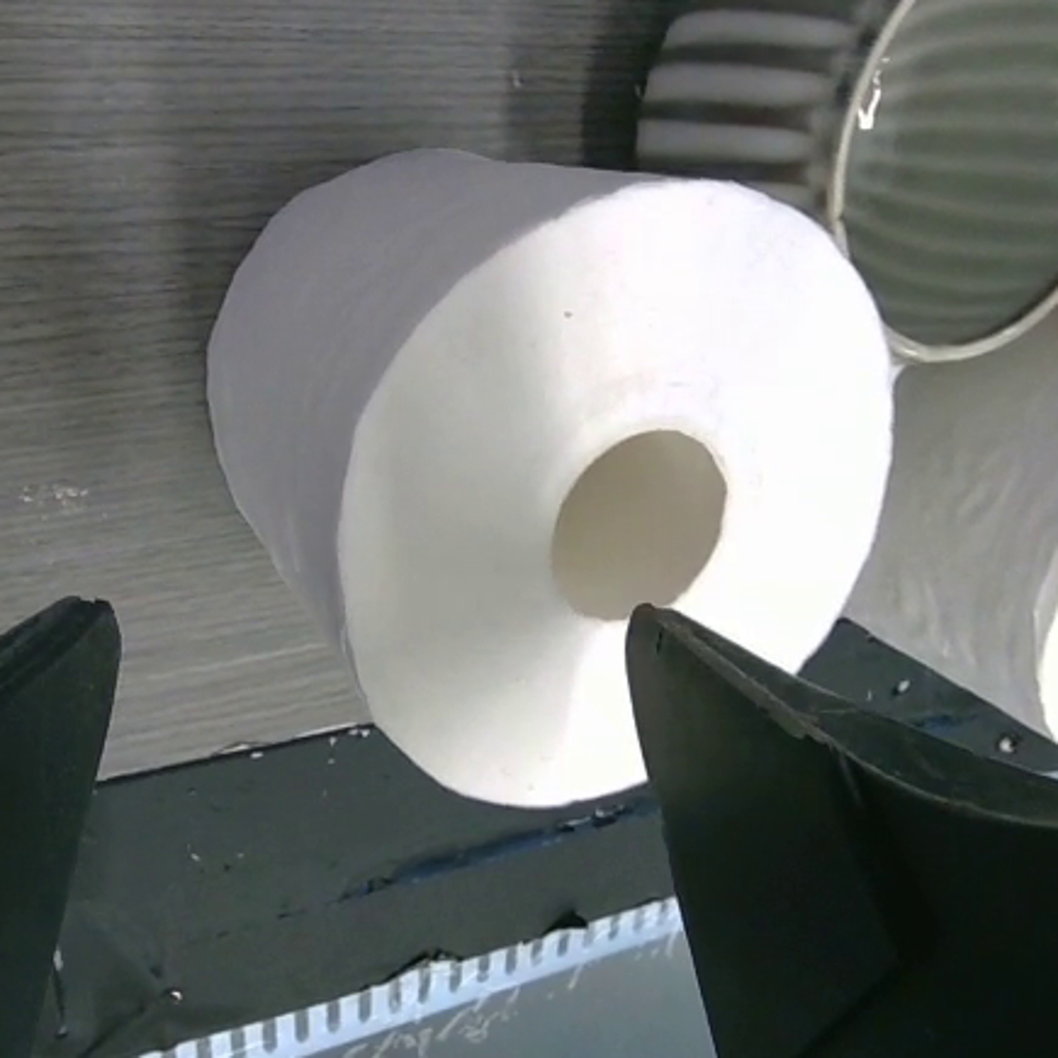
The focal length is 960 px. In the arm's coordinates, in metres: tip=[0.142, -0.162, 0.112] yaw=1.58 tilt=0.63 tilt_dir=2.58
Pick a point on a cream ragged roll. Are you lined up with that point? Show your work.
Cream ragged roll: pixel (526, 400)
Where the gripper would land if lowered vertically: (370, 625)
Gap right in the image ≈ 0.022 m
Gap up in the image ≈ 0.036 m
Image right, in the arm's axes = (cos(yaw), sin(yaw)) = (cos(1.58), sin(1.58)) = (-0.009, 1.000)
Image up, in the arm's axes = (-sin(yaw), cos(yaw)) = (-1.000, -0.009)
Move = gap right × image right + gap up × image up = 0.022 × (-0.009, 1.000) + 0.036 × (-1.000, -0.009) = (-0.036, 0.022) m
New position = tip + move = (0.142, -0.162) + (-0.036, 0.022) = (0.106, -0.140) m
Length of the move = √((-0.036)² + 0.022²) = 0.042 m
Lined up (within 0.02 m)? 0.042 ≥ 0.02, so no
